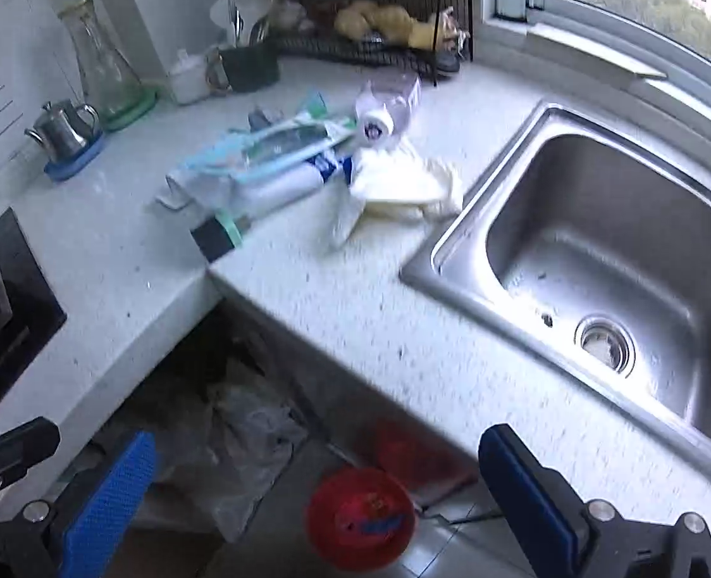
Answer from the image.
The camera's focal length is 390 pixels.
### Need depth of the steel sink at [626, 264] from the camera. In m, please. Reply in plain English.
The steel sink at [626, 264] has a depth from the camera of 0.504 m.

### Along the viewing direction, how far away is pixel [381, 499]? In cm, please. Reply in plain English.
From the viewpoint of this photo, pixel [381, 499] is 72.7 cm away.

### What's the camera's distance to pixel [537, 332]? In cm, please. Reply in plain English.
Measured from the camera, pixel [537, 332] is 27.0 cm away.

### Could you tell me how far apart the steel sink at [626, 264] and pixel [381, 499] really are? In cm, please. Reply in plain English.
Measured in 3D, the distance from the steel sink at [626, 264] to pixel [381, 499] is 66.1 cm.

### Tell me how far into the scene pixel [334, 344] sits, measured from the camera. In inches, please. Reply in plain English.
Relative to the camera, pixel [334, 344] sits at a depth of 11.2 in.

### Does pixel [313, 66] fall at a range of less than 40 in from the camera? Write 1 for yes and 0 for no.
1

